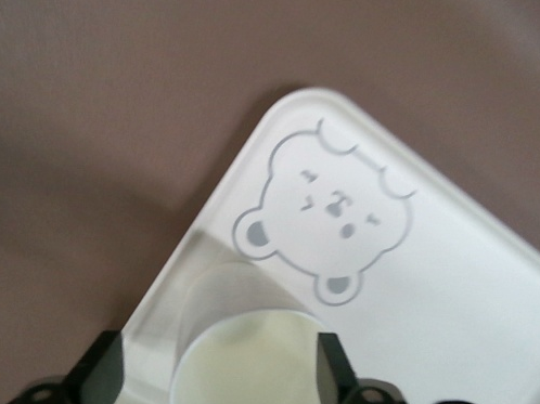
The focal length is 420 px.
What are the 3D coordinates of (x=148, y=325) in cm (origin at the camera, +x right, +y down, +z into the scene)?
(-6.9, 7.0, 23.3)

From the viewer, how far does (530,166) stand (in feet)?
0.936

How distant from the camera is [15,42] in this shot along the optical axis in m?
0.195

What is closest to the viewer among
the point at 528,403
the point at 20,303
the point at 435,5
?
the point at 20,303

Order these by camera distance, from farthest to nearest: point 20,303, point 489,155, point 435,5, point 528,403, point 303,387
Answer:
point 528,403 → point 489,155 → point 435,5 → point 20,303 → point 303,387

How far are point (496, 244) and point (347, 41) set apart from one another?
16.7cm

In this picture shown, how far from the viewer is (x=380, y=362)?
283 mm

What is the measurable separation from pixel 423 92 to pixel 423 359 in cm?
17.7

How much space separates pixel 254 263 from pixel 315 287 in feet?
0.139

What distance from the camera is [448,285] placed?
284 millimetres

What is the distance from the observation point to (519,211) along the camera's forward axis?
0.291 meters

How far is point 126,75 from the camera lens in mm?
211

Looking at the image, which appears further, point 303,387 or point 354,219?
point 354,219

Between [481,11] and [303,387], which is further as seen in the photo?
[481,11]

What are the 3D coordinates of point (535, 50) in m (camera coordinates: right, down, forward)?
(0.164, -0.094, 0.269)

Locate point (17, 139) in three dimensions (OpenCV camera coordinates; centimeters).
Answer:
(-12.7, -3.2, 20.4)

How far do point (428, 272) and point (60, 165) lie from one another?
0.759 ft

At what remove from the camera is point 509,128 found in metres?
0.275

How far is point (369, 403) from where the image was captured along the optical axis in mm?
109

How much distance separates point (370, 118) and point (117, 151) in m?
0.144

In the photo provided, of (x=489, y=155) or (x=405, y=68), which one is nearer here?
(x=405, y=68)

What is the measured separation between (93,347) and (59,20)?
0.516 ft

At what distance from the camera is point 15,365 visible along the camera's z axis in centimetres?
22.5
